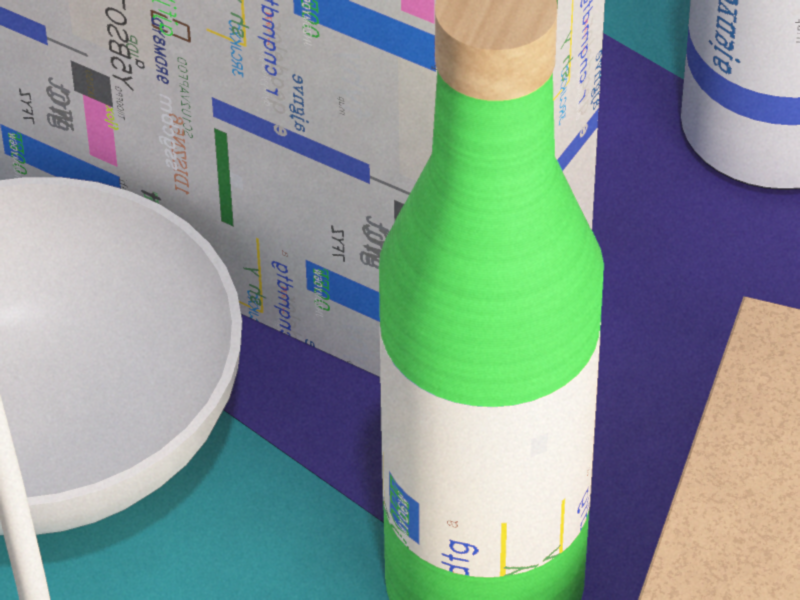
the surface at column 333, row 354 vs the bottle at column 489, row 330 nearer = The bottle at column 489, row 330
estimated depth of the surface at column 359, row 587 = 91.2 centimeters
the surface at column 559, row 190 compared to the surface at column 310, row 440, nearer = The surface at column 559, row 190
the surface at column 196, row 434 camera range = 89.5 centimeters
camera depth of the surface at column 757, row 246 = 100.2 centimeters
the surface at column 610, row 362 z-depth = 96.9 centimeters
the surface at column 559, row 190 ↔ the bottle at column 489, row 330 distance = 4.1 centimeters
